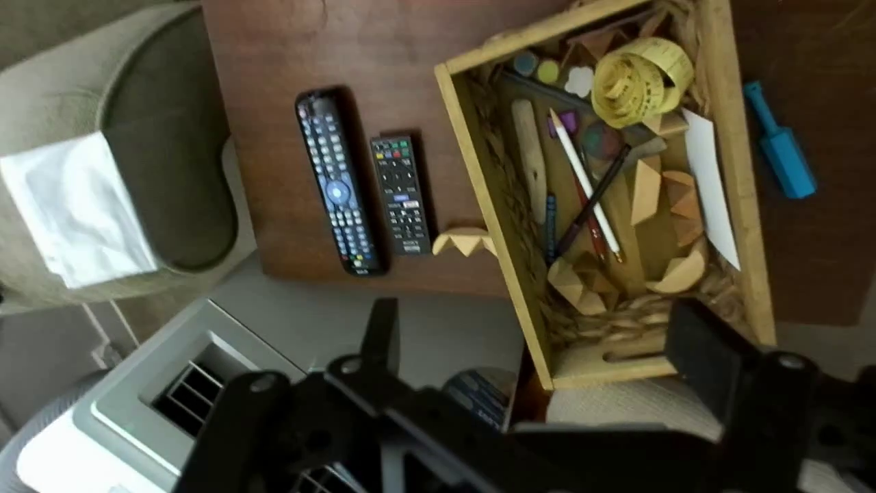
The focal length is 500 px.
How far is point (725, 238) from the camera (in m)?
0.433
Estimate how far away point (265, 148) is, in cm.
57.3
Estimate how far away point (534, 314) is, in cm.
47.1
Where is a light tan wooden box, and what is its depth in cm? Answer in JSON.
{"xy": [573, 367], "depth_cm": 48.1}
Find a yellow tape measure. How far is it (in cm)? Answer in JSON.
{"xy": [634, 96], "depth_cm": 41.3}
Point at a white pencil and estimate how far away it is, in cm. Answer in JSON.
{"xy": [558, 122], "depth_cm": 46.1}
